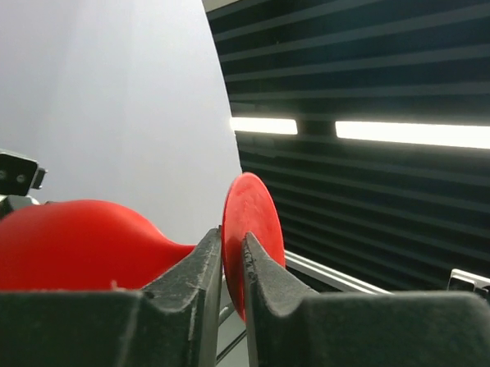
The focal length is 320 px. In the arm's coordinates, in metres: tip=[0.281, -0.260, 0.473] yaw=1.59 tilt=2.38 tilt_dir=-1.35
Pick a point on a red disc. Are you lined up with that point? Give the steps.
Red disc: at (250, 211)
Spot straight below the gripper: (230, 236)
Error right in the picture ≈ -0.002 m
Error up in the picture ≈ -0.004 m
Picture right, in the arm's axes = (cos(yaw), sin(yaw)) = (cos(1.59), sin(1.59)) = (-0.019, 1.000)
Picture up, in the arm's axes = (-sin(yaw), cos(yaw)) = (-1.000, -0.019)
Move = error right * picture right + error up * picture up = -0.002 * (-0.019, 1.000) + (-0.004) * (-1.000, -0.019) = (0.004, -0.002) m
Target = tip + move = (0.281, -0.260) + (0.004, -0.002) = (0.285, -0.262) m
Distance to move = sqrt(0.004^2 + (-0.002)^2) = 0.004 m
Lined up (within 0.02 m)? 0.004 < 0.02, so yes
